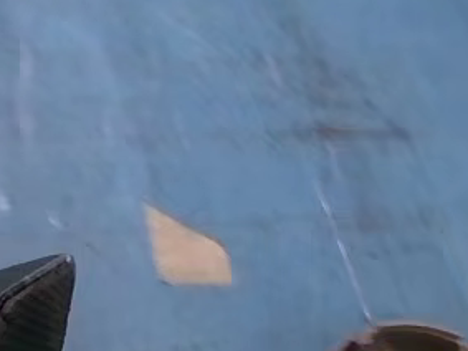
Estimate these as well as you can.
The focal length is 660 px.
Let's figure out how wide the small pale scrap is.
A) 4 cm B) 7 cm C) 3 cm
C

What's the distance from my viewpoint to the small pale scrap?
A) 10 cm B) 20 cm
B

